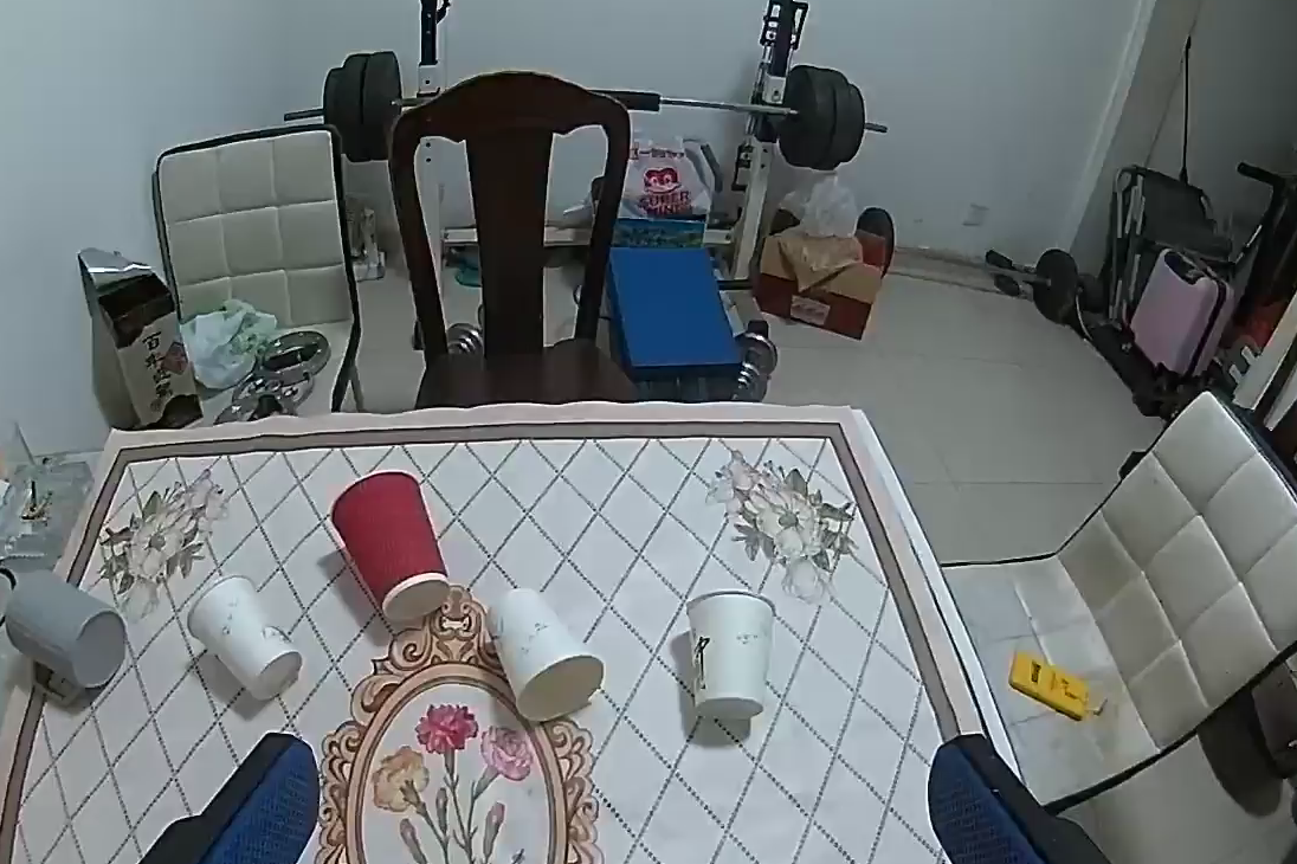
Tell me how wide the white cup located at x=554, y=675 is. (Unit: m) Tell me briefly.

Approximately 0.058 metres.

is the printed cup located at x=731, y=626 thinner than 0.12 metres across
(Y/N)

Y

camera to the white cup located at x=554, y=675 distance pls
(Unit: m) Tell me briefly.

Somewhere near 0.528 metres.

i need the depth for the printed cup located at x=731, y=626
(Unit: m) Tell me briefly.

Depth: 0.562 metres.

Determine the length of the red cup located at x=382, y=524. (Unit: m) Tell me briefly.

Looks like 0.130 metres.

